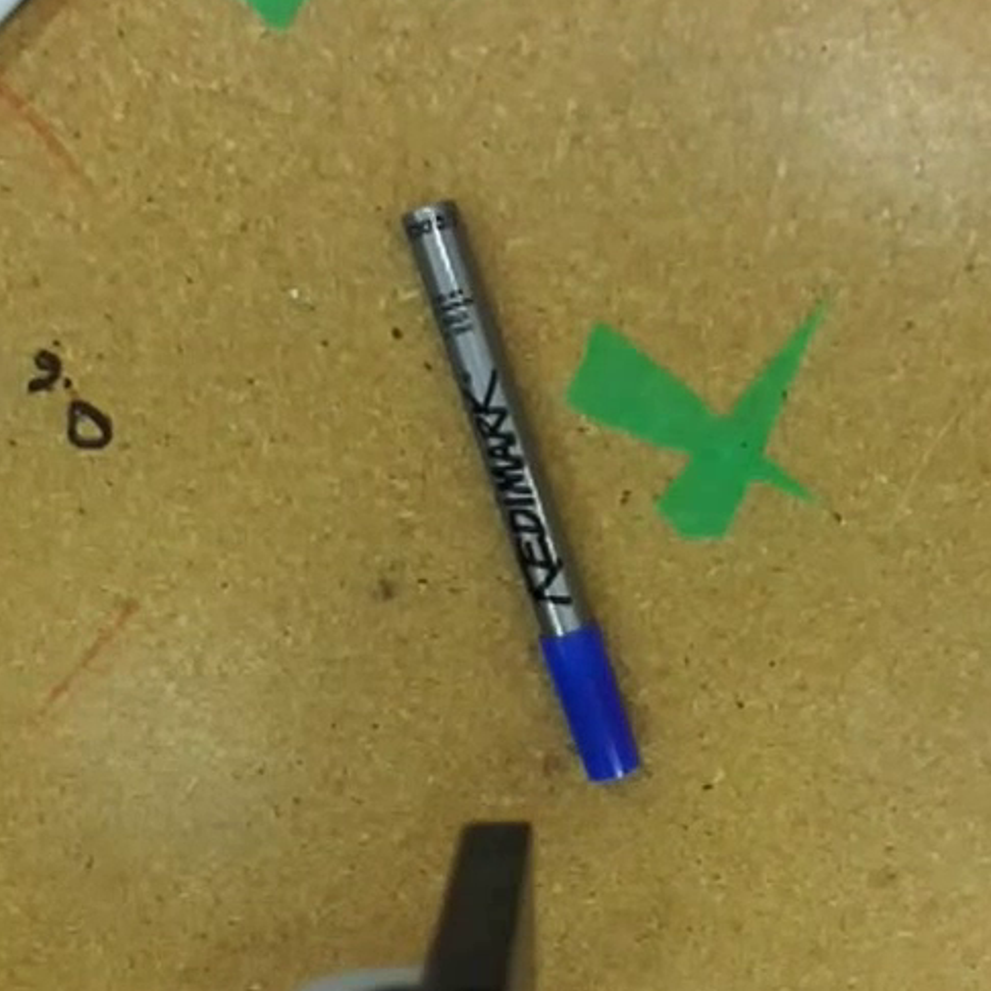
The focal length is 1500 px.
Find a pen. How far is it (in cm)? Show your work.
Position in the image: (574, 643)
Endpoints: (425, 206), (616, 778)
Size in the image = √((616 - 425)² + (778 - 206)²) = 603 px
Real size ≈ 16.0 cm
Depth = focal length · real size / size in the image = 1500 · 16.0 / 603 = 39.8 cm
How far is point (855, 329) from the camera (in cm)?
39.8
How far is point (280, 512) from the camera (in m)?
0.417
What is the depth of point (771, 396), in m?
0.404
